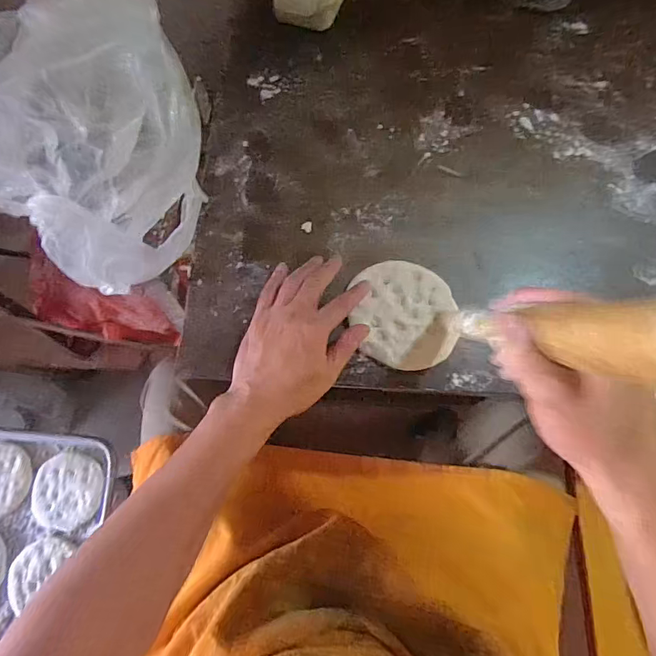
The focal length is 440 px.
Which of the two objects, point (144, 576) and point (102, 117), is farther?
point (144, 576)

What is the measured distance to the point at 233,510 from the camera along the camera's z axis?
514 millimetres

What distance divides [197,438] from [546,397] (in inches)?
10.30

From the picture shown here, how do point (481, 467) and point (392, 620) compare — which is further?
point (481, 467)

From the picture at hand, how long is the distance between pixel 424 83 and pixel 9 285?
1.964ft

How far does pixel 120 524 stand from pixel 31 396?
907 mm

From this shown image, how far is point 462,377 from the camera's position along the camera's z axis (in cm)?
43.4

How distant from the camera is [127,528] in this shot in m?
0.316

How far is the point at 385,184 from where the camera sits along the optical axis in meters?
0.480

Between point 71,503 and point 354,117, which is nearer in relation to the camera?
point 354,117

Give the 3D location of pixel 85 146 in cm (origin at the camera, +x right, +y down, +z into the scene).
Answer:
(-15.3, -11.5, 25.9)

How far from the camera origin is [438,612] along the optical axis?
455 millimetres

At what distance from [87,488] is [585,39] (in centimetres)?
92.9

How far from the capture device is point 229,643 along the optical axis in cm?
40.2

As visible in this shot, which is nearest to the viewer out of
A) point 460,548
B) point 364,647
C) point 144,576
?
point 144,576

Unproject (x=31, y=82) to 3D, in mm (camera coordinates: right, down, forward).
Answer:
(-186, -154, 250)

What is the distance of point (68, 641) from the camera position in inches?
10.92

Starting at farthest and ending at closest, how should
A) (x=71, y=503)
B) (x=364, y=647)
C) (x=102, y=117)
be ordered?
(x=71, y=503) > (x=364, y=647) > (x=102, y=117)

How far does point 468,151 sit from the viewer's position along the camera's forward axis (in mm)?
493

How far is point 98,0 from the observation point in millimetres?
260

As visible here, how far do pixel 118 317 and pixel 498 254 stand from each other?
1.610 ft

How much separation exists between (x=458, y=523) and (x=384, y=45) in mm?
595

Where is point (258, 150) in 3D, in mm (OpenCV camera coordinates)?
(-81, -206, 485)
